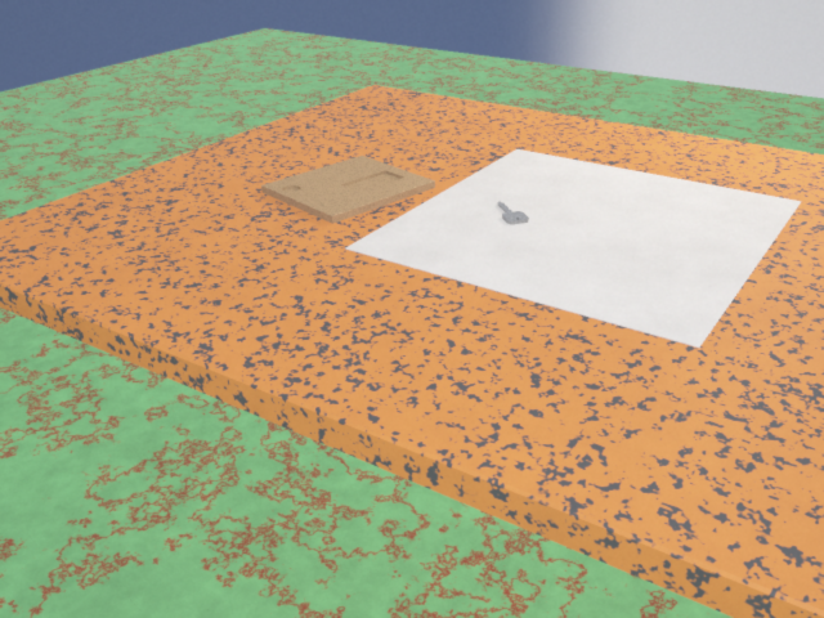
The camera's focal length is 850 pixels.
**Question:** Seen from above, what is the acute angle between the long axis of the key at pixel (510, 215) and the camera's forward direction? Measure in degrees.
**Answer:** 16 deg

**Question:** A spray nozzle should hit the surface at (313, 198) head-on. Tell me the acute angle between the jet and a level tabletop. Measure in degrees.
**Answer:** 89 deg

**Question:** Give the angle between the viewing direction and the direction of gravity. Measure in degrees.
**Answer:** 61 deg

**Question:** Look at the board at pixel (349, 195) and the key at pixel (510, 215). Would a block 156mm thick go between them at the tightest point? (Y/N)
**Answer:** N

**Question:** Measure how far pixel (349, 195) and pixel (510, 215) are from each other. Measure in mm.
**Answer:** 177mm

